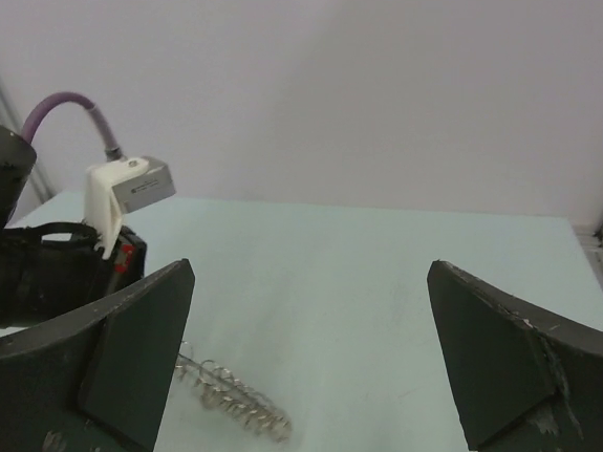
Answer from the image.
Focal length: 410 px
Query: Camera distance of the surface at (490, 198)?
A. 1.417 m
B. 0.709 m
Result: B
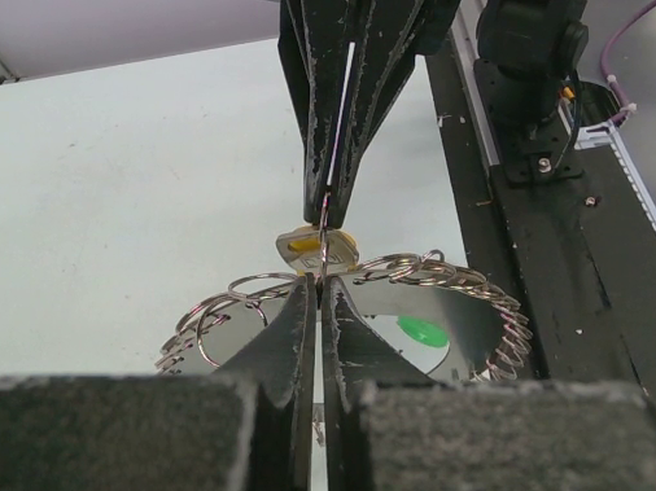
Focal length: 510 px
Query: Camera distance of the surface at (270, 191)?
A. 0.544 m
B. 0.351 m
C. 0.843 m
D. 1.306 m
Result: A
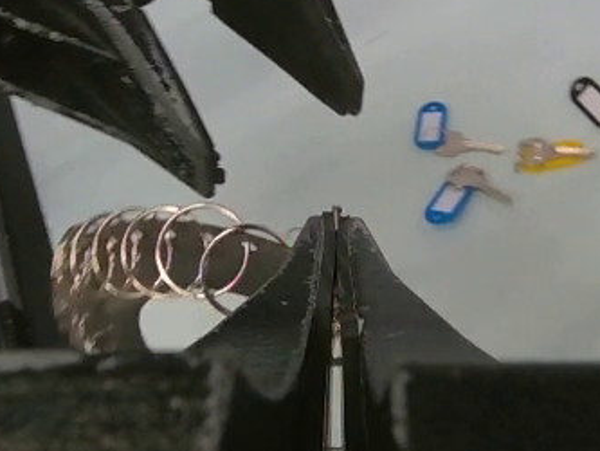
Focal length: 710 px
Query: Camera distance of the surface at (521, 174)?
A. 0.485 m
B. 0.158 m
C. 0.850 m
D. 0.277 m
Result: A
